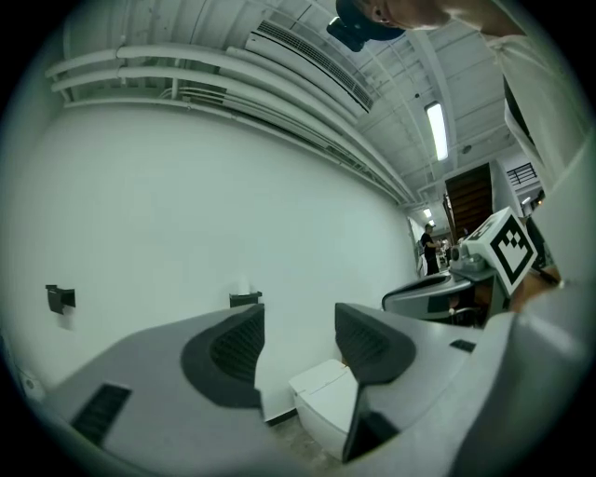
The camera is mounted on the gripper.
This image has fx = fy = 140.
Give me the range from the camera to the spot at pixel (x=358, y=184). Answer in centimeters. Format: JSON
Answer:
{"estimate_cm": 201.0}
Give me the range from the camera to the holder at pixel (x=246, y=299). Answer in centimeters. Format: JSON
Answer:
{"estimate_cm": 67.3}
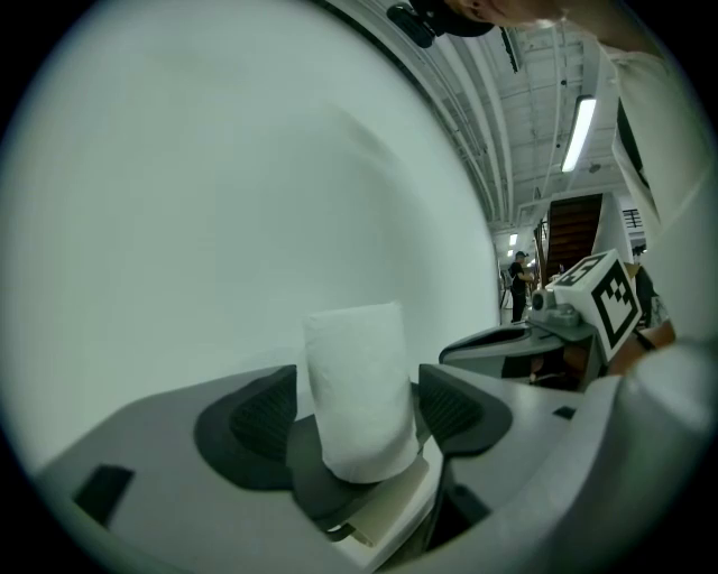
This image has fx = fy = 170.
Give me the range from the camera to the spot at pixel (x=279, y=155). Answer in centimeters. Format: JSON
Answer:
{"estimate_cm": 14.5}
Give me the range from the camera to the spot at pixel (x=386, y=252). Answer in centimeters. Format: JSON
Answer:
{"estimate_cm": 25.7}
